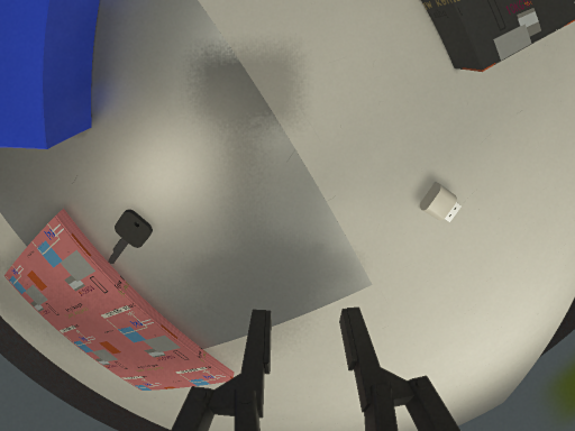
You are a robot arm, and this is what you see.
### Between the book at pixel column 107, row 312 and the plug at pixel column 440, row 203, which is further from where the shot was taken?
the book

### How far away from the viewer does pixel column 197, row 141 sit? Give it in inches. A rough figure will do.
5 inches

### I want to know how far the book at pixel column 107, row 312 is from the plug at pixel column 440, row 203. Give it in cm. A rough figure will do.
28 centimetres

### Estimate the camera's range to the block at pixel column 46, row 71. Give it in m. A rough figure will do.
0.07 metres

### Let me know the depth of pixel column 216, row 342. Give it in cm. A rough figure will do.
23 centimetres

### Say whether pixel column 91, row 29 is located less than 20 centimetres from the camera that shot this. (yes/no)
yes

